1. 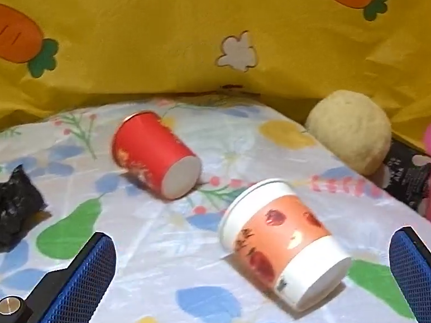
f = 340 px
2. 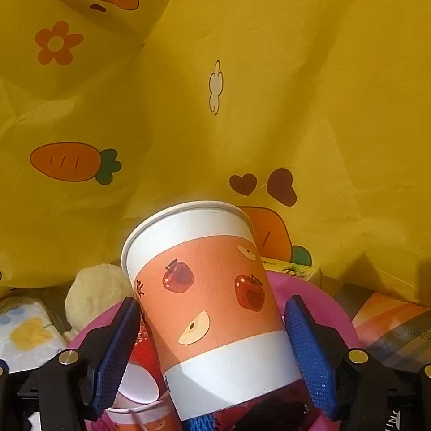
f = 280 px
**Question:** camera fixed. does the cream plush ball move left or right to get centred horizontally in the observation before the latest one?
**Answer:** left

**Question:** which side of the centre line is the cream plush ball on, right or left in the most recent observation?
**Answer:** left

